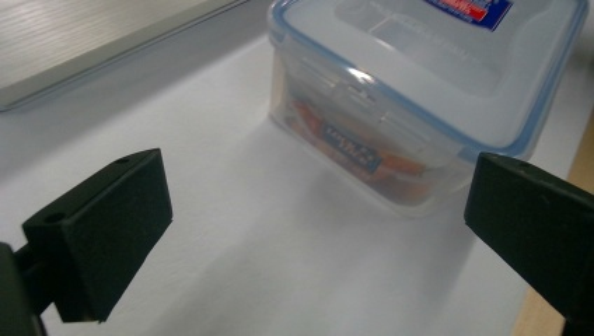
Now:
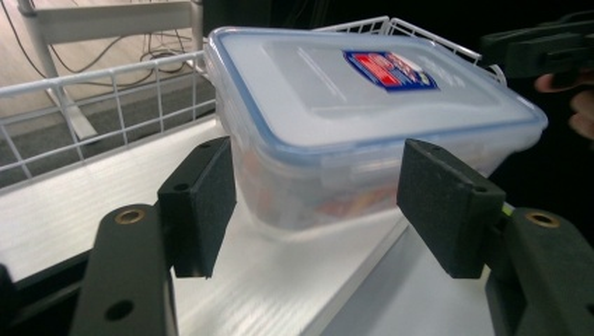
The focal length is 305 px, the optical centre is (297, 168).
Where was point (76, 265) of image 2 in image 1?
on the gripper
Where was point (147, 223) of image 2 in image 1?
on the gripper
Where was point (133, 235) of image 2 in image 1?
on the gripper
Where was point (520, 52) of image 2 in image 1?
out of view
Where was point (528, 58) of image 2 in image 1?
out of view
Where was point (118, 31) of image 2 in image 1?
out of view
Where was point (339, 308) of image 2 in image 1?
out of view
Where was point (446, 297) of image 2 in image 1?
out of view
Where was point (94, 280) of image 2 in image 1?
on the gripper
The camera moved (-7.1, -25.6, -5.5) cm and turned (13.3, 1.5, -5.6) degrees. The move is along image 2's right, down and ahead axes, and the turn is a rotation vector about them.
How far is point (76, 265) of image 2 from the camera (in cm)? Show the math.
Same point in image 1: it moves with the camera, so can't triangulate
Depth by eye ≈ 7.0 cm
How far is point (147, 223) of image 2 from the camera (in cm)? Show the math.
Same point in image 1: it moves with the camera, so can't triangulate
Depth by eye ≈ 7.3 cm
